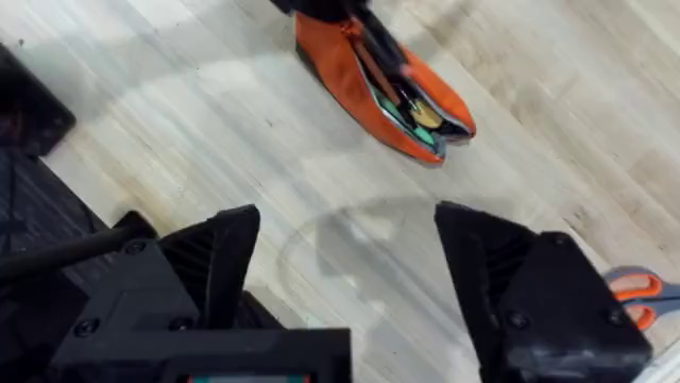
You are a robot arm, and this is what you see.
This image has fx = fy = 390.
(1) Taking depth into account, what's the distance between pixel (172, 102) and pixel (103, 173)? Roughly is fine.
Solution: around 13cm
(2) Taking depth into account, what's the distance between pixel (623, 228) and pixel (279, 277)? Roughly is fine.
Solution: around 42cm
(3) Taking depth into account, what's the distance between pixel (61, 301) and pixel (615, 232)? Roughly is fine.
Solution: around 173cm
(4) How far is pixel (61, 301) from me, looking through this camera? Roughly is fine.
Solution: around 144cm
(5) Is it more than 70cm from the camera to pixel (615, 232)?
Solution: no
(6) Camera-to-pixel (623, 228) range? Roughly is fine.
Solution: around 46cm
(7) distance from camera to pixel (103, 173)? Roughly is fine.
Solution: around 49cm
